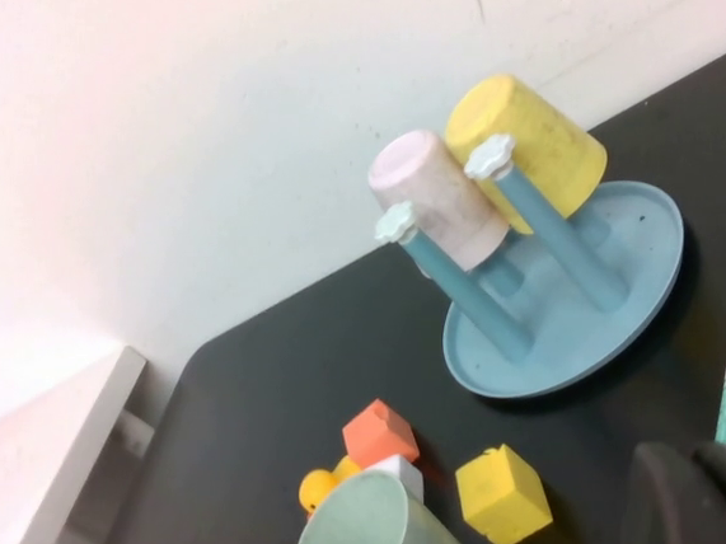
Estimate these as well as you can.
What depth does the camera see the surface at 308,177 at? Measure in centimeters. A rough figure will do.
75 centimetres.
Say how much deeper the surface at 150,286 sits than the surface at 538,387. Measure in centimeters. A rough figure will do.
44 centimetres.
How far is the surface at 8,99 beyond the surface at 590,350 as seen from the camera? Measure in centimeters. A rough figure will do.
28 centimetres.
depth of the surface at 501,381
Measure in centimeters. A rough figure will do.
49 centimetres.
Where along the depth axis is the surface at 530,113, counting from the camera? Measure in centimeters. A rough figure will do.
45 centimetres.
